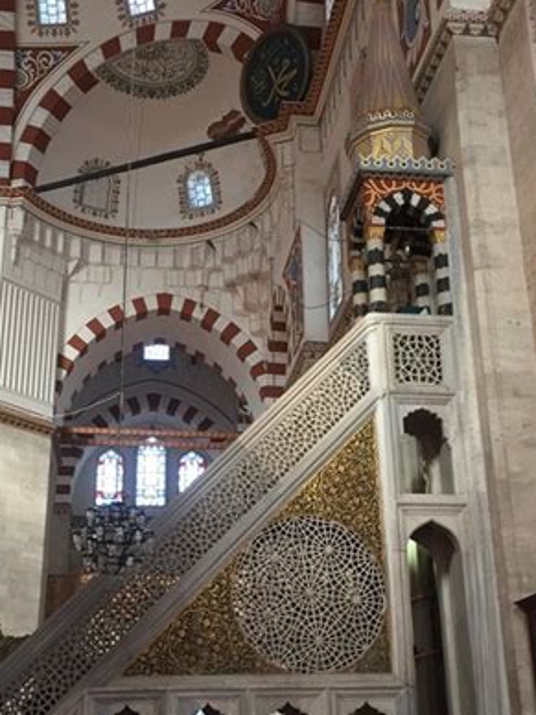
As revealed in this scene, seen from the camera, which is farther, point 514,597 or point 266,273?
point 266,273

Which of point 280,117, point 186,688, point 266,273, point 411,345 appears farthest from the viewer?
point 266,273

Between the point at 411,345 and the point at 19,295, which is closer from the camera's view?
the point at 411,345

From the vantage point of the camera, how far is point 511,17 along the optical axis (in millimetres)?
6362

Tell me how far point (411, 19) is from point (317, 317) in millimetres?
3354

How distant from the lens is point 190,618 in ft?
17.6

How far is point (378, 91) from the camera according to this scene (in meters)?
6.78

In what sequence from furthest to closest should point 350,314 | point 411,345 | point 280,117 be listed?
point 280,117, point 350,314, point 411,345

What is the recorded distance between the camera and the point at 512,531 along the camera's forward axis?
541 cm

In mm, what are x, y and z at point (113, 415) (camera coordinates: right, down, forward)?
(-2661, 998, 17209)

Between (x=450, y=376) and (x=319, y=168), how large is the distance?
17.1ft

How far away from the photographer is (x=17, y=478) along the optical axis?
11.2 meters

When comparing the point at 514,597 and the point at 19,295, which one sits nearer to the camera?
the point at 514,597

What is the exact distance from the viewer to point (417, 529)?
19.0 feet

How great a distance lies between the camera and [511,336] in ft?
19.0

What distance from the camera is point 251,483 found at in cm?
581

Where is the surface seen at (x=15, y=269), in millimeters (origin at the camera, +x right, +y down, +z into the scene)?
(-3041, -1054, 12069)

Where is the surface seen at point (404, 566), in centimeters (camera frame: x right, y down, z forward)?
(77, 118, 565)

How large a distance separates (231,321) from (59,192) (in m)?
2.84

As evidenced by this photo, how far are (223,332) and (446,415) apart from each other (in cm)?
758

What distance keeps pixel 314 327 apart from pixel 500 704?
5.24 m

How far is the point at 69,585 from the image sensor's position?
12.6 m

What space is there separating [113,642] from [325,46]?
707 centimetres
